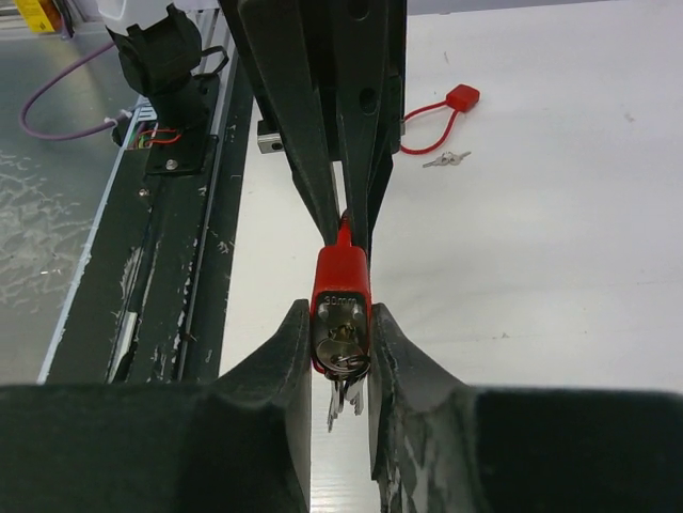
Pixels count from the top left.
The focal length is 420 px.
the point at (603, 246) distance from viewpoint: 43.2 centimetres.
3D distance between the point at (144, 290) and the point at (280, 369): 39.9 centimetres.
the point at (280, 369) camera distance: 8.6 centimetres.
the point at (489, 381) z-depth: 36.7 centimetres.
